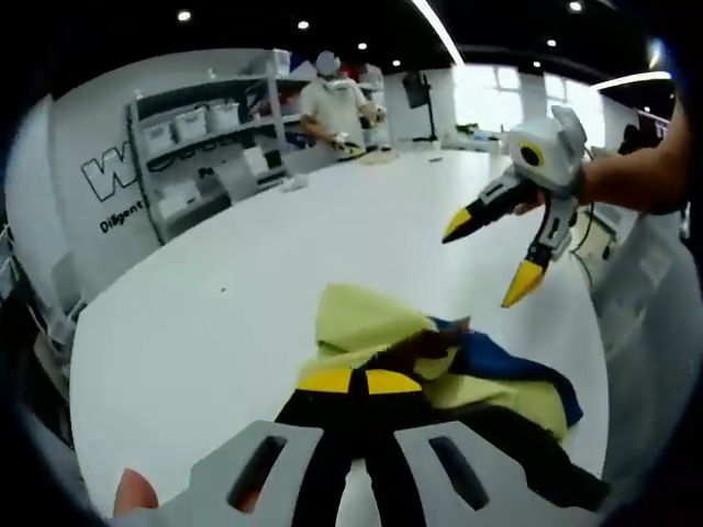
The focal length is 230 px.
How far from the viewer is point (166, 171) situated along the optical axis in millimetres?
1659

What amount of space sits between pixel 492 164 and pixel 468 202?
79.0 cm

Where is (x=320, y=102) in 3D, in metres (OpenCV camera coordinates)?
(-0.252, -1.109, 1.328)

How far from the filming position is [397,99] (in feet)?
14.091

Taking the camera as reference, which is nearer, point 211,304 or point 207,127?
point 211,304

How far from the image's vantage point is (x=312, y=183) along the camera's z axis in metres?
0.988

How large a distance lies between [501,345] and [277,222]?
593 mm

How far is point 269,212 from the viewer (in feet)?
2.370

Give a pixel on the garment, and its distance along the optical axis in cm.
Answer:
[374,324], 20.1 cm

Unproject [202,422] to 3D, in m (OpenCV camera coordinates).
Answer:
(-0.164, 0.169, 0.163)

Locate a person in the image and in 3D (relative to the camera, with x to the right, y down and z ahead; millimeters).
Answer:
(333, 101), at (-161, -1116, 1332)

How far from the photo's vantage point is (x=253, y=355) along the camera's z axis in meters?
0.245

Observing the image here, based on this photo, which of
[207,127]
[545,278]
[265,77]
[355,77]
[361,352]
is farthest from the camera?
[355,77]

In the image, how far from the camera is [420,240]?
1.395 feet

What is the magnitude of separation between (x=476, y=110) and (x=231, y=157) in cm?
492.1

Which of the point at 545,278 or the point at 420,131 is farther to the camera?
the point at 420,131

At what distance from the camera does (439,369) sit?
0.180m

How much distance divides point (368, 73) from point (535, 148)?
16.773 feet

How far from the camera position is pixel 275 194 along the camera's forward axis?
0.934 metres
